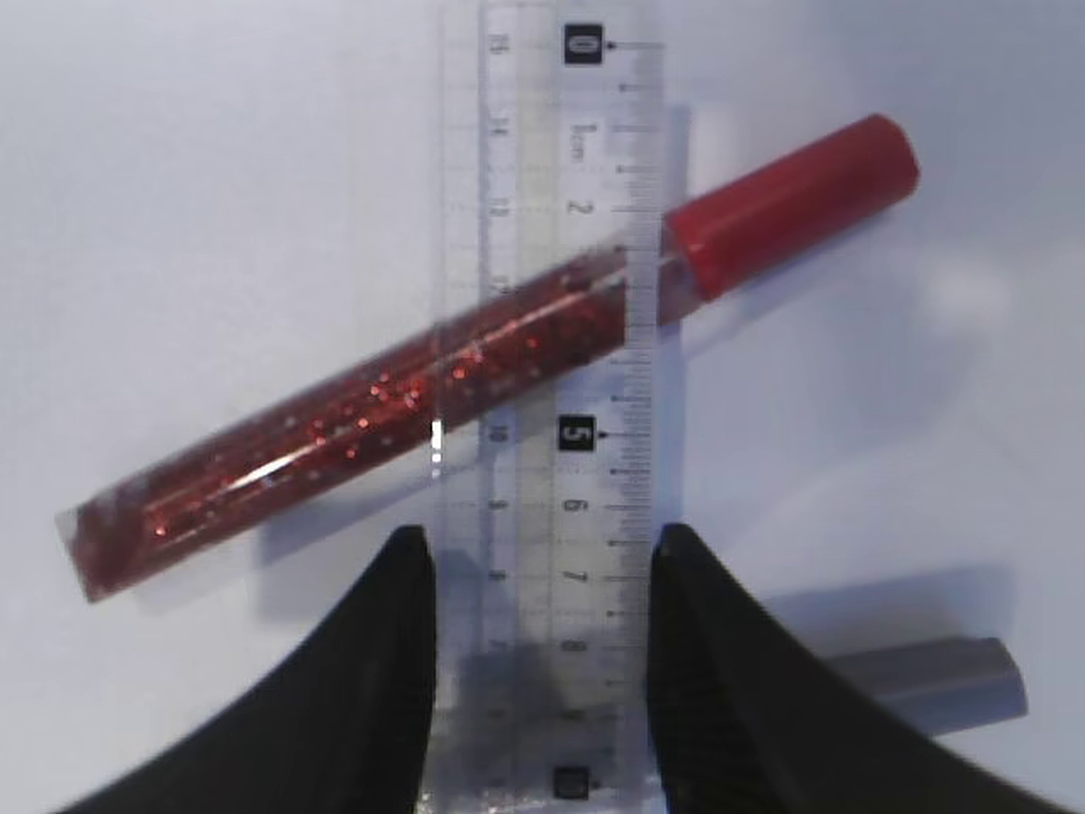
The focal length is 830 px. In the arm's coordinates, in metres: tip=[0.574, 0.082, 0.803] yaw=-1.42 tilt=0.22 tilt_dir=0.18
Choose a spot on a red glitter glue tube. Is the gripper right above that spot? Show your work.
Red glitter glue tube: pixel (341, 426)
Spot straight below the gripper: (537, 541)
Error right in the image ≈ -0.029 m
Error up in the image ≈ 0.018 m
Image right, in the arm's axes = (cos(yaw), sin(yaw)) = (cos(-1.42), sin(-1.42)) = (0.150, -0.989)
Image up, in the arm's axes = (-sin(yaw), cos(yaw)) = (0.989, 0.150)
Move = error right × image right + error up × image up = -0.029 × (0.150, -0.989) + 0.018 × (0.989, 0.150) = (0.013, 0.031) m
Target = tip + move = (0.574, 0.082) + (0.013, 0.031) = (0.587, 0.113) m
Length of the move = √(0.013² + 0.031²) = 0.034 m
Lined up (within 0.02 m)? 0.034 ≥ 0.02, so no
